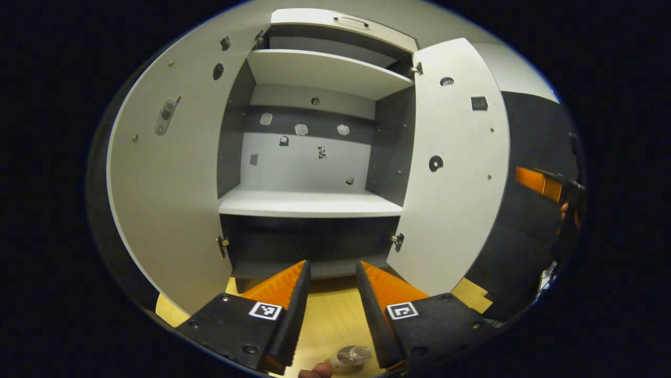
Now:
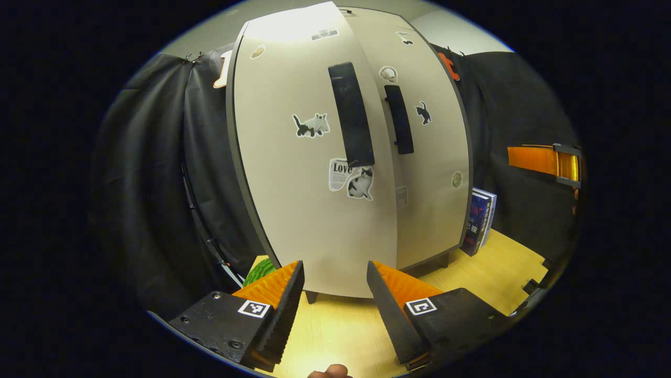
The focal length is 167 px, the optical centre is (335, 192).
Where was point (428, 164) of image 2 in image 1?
moved
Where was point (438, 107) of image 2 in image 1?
moved
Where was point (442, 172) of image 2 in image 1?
moved
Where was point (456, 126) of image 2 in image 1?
moved
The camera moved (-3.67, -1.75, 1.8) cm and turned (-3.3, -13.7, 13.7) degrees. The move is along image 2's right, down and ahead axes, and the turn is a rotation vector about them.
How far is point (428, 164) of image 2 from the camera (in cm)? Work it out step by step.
In image 1: it moved, so can't triangulate
Depth by eye ≈ 23.7 cm
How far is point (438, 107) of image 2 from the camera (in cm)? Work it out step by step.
In image 1: it moved, so can't triangulate
Depth by eye ≈ 20.7 cm
